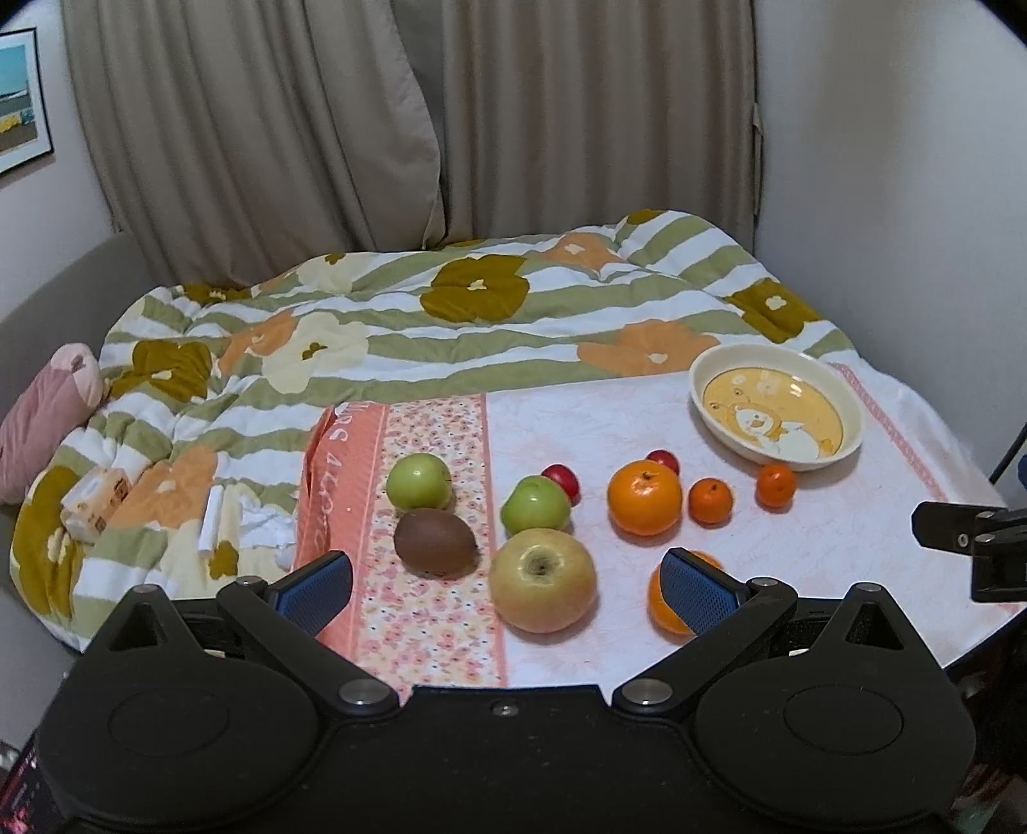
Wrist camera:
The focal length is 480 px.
Question: Pulling the plate at column 768, row 401 toward the side edge of the photo it's farthest from: right or left?
Answer: left

Question: If the camera turned away from the patterned cloth at column 223, row 380 by mistake, from which edge of the view would the patterned cloth at column 223, row 380 leave, left or right?
Answer: left

